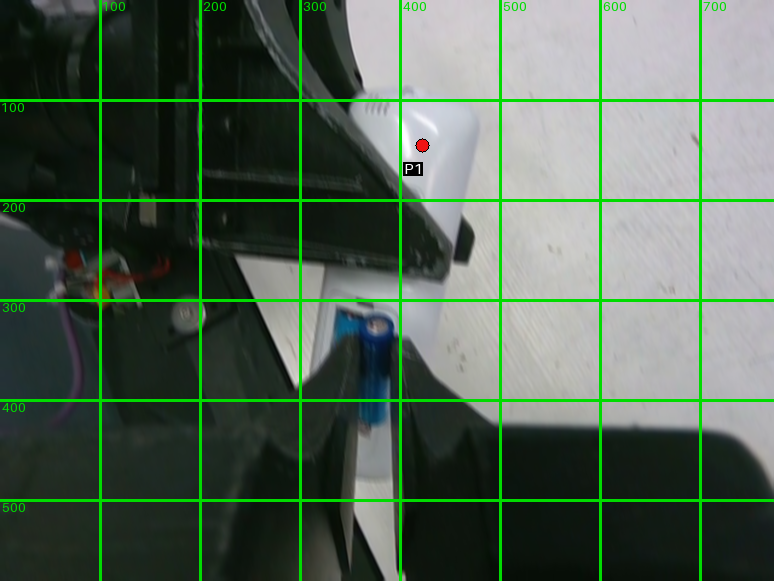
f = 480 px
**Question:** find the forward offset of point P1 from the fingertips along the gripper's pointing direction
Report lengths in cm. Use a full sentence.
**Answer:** To be level with point P1, the gripper must still advance 4.5 cm.

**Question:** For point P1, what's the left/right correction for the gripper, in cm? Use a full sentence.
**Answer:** Lining my fingers up with point P1 takes a sideways move of 1.5 cm right.

